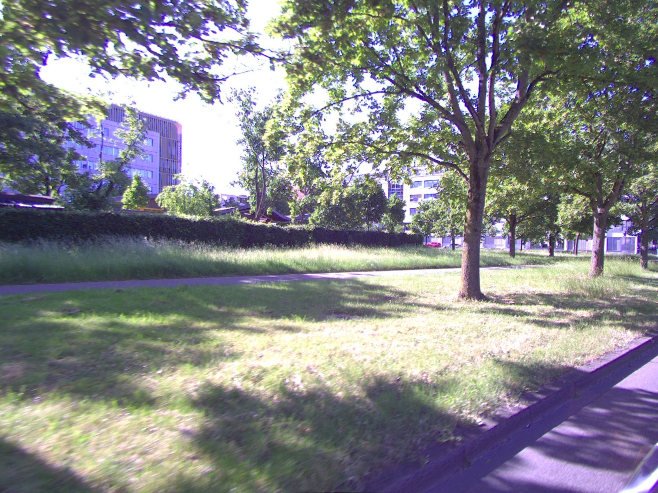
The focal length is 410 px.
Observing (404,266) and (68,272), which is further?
(404,266)

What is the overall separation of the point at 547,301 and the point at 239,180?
41516mm

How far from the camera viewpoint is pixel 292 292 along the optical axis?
10.3 meters

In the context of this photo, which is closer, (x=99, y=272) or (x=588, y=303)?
(x=588, y=303)

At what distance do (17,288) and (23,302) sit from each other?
8.81 feet

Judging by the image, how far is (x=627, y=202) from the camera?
24.8 meters

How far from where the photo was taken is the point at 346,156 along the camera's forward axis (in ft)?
44.9

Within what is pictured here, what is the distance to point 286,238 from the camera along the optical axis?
35.0 metres

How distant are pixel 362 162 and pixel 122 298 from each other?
23.3ft

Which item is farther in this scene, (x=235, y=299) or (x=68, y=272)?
(x=68, y=272)

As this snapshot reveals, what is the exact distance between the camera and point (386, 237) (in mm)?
49454

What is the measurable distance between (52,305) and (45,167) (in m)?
27.9

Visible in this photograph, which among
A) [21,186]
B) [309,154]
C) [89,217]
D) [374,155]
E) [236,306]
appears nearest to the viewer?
[236,306]

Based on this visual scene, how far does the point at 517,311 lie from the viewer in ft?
26.0

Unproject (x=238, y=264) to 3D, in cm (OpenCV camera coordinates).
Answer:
(-329, 65, 1502)

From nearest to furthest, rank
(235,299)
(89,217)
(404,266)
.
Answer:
(235,299) → (404,266) → (89,217)

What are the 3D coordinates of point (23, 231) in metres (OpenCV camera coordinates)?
(-14.37, -0.71, 19.68)

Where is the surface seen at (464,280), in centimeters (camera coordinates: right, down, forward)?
(332, 81, 991)

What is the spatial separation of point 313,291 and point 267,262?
584 centimetres

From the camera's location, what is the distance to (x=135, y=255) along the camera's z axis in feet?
44.1

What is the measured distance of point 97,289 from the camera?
9.22 metres

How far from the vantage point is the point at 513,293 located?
1092 centimetres

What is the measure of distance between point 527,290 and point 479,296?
9.40 ft
